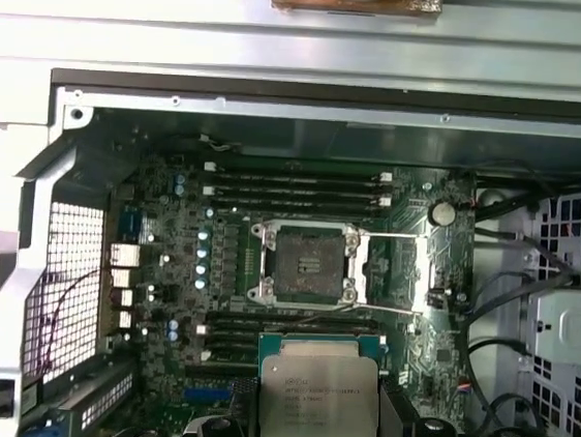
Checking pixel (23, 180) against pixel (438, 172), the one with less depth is pixel (23, 180).
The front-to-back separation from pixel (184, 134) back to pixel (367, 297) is 2 inches.
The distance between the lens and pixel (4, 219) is 9 inches.
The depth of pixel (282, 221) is 14 inches.
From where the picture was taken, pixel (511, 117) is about 8 inches away.
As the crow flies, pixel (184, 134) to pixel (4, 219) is 5 inches.
